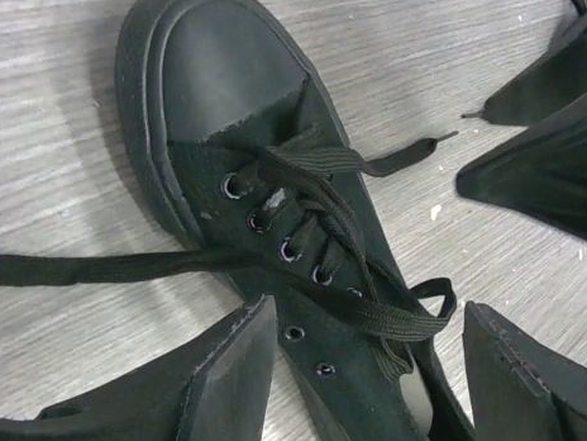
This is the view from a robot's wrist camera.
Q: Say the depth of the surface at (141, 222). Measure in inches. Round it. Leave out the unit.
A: 9
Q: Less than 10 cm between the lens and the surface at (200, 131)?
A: no
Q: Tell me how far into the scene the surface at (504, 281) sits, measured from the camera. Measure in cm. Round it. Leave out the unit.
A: 36
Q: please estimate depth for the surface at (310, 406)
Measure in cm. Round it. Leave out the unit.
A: 26
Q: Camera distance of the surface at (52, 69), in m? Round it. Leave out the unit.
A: 0.21
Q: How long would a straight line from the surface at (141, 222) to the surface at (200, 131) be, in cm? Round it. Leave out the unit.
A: 5
